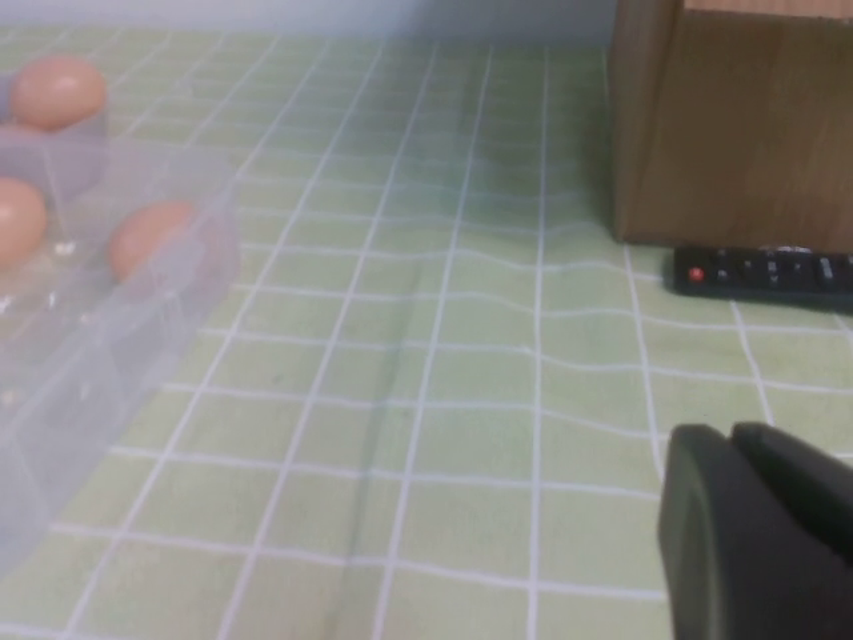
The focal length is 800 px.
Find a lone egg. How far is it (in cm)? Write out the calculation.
Location: (148, 234)
Endpoints: (111, 261), (181, 202)
Size in the image = √((181 − 111)² + (261 − 202)²) = 92 px
Real size ≈ 4.2 cm
Depth = focal length × real size / size in the image = 800 × 4.2 / 92 = 36.5 cm
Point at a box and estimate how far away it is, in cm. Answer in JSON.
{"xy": [95, 334], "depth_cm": 27.6}
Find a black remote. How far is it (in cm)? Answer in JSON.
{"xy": [765, 274], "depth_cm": 40.1}
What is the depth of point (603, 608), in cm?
25.7
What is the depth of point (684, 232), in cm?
42.3
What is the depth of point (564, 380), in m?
0.346
